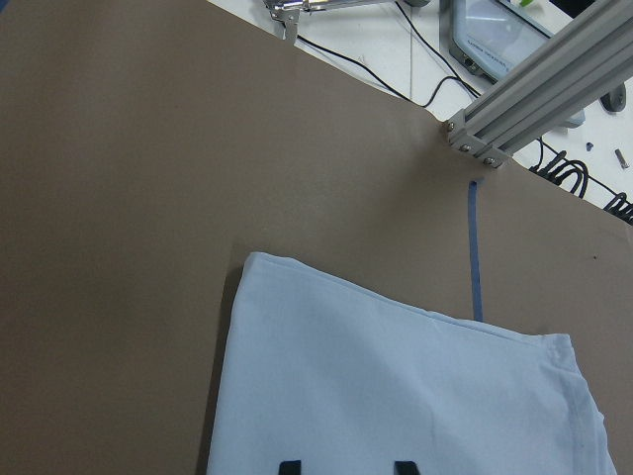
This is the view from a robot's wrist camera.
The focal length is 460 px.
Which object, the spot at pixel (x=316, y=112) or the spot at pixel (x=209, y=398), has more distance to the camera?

The spot at pixel (x=316, y=112)

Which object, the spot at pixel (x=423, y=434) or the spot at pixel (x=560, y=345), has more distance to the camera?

The spot at pixel (x=560, y=345)

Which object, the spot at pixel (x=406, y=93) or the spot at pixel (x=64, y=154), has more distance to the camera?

The spot at pixel (x=406, y=93)

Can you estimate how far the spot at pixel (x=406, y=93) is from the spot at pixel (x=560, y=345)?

380 mm

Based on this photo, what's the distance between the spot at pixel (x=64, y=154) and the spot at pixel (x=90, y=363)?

123 mm

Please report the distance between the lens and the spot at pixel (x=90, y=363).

236 mm

